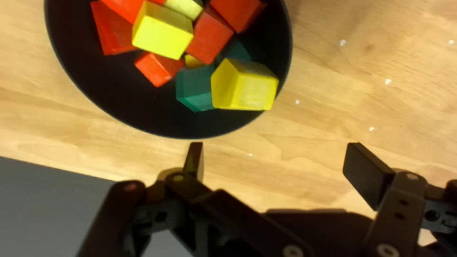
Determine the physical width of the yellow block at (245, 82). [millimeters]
approximately 53 millimeters
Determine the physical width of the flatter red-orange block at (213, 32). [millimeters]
approximately 27 millimeters
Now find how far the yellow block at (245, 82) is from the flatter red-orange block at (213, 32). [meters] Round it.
approximately 0.05 meters
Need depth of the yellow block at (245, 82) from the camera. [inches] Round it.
approximately 7 inches
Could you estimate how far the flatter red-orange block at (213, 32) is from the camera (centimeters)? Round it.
approximately 20 centimeters
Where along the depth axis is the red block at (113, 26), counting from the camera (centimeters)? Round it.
approximately 20 centimeters
